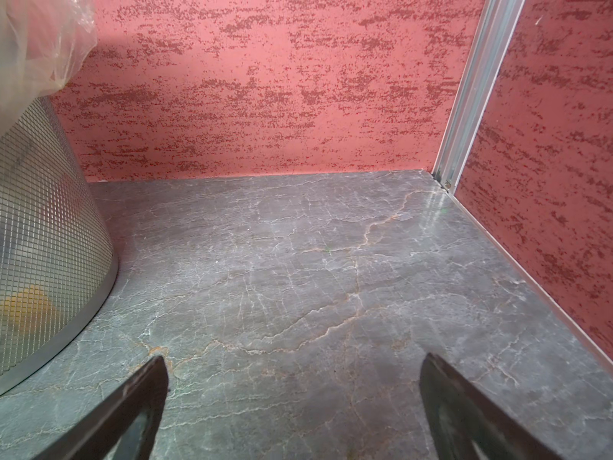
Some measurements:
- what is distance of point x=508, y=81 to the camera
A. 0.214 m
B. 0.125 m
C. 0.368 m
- C
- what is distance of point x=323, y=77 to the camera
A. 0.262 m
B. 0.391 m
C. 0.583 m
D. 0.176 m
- B
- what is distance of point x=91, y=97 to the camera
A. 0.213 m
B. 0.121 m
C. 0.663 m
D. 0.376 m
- D
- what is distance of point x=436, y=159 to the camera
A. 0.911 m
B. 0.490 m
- B
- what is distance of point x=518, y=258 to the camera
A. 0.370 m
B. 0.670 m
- A
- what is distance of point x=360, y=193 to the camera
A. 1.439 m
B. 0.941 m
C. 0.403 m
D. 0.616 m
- C
